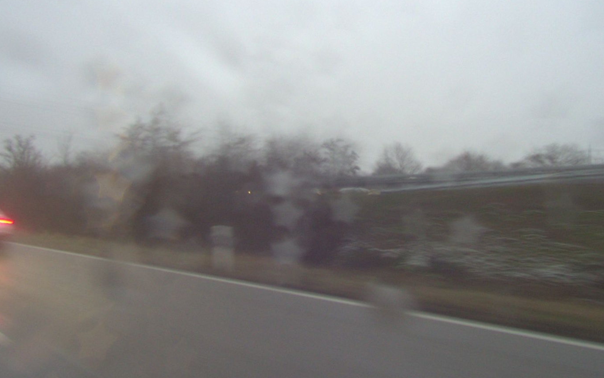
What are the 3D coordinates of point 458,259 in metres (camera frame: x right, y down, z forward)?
(5.42, 2.38, 15.11)

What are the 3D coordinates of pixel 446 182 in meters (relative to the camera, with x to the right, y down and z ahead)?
(7.18, -0.29, 21.68)

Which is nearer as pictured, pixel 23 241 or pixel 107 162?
pixel 23 241

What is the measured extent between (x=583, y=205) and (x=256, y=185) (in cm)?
1131

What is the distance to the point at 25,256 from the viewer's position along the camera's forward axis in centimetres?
1210

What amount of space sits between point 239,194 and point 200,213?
1.70 metres

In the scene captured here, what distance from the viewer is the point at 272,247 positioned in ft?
48.2

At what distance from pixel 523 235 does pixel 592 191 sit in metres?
2.83

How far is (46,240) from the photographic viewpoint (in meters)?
20.1

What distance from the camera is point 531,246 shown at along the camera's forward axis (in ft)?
46.5

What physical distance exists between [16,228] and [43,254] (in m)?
2.75

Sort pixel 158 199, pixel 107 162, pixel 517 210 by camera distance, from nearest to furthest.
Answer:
pixel 517 210, pixel 158 199, pixel 107 162

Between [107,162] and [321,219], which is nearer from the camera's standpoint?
[321,219]

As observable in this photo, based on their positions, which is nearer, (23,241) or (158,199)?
(23,241)

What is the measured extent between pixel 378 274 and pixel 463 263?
289 cm

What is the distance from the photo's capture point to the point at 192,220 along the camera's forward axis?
67.0 feet

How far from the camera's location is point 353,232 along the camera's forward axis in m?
20.1

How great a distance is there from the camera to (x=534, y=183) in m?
16.5

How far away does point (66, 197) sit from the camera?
2759cm

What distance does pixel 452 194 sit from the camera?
1892 centimetres

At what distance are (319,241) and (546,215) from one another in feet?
30.8

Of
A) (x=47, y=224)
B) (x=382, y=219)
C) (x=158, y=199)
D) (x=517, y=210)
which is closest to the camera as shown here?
(x=517, y=210)

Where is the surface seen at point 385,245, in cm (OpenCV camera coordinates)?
(341, 222, 1774)
